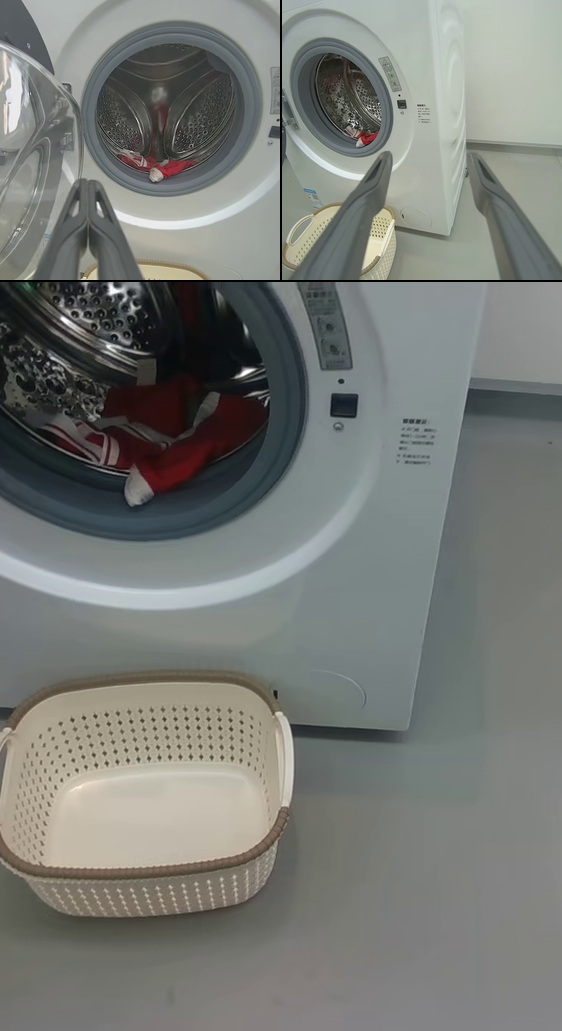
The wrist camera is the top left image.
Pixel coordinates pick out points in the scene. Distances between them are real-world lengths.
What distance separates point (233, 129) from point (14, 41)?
0.412 metres

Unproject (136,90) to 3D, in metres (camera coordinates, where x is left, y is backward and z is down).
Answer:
(0.014, -0.802, -0.156)

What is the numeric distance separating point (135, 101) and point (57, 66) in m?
0.398

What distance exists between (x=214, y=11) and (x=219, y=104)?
0.430 m

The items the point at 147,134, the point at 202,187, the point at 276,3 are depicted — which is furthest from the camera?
the point at 147,134

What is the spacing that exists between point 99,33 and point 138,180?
11.95 inches

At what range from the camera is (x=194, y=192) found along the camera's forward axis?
1.725 ft

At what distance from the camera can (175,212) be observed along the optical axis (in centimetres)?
53.9

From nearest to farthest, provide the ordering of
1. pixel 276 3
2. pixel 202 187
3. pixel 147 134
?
1. pixel 276 3
2. pixel 202 187
3. pixel 147 134

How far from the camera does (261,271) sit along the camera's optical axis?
22.11 inches

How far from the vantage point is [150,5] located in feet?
1.375

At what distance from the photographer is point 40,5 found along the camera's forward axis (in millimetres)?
405

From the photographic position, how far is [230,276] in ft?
1.869

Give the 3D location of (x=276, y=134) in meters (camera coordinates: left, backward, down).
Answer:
(-0.242, -0.479, -0.007)

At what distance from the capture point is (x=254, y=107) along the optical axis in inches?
18.26

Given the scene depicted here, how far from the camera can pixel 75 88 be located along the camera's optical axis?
0.462 metres

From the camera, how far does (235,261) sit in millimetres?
554

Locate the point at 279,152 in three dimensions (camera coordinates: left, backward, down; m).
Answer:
(-0.252, -0.487, 0.026)

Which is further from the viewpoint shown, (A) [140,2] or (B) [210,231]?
(B) [210,231]

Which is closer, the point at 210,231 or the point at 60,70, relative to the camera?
the point at 60,70

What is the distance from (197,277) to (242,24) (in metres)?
0.501

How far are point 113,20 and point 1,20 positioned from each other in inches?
8.36
